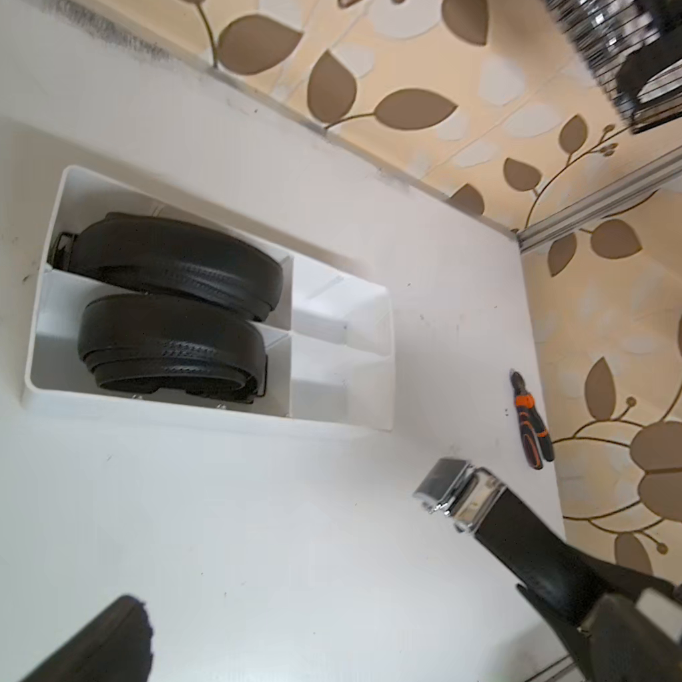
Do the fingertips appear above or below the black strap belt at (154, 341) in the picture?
below
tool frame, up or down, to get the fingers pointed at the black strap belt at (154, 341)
down
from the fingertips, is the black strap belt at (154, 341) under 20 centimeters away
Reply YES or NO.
NO
